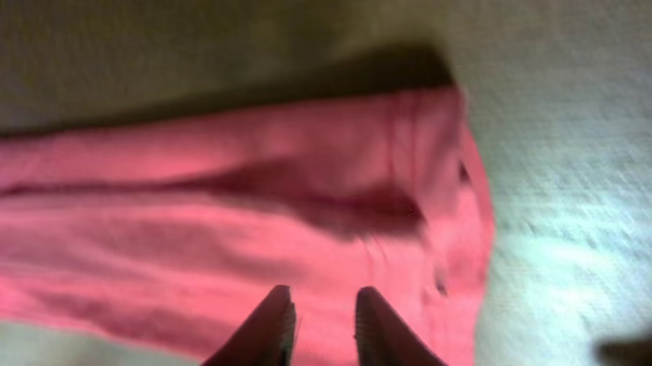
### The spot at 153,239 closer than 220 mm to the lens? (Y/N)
Y

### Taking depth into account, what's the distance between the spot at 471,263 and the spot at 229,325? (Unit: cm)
roughly 14.9 cm

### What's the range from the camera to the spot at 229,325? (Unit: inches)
roughly 8.0 in

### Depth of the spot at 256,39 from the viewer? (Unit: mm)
roughly 115 mm

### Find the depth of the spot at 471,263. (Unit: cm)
roughly 12.9 cm

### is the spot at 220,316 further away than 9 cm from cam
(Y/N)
Y

